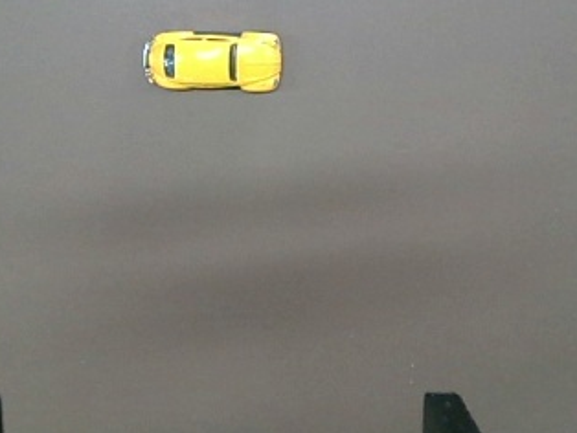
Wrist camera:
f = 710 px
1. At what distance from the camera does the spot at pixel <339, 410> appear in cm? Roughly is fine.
The camera is 66 cm from the spot at pixel <339, 410>.
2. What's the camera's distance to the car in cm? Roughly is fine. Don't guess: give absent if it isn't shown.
Around 54 cm.
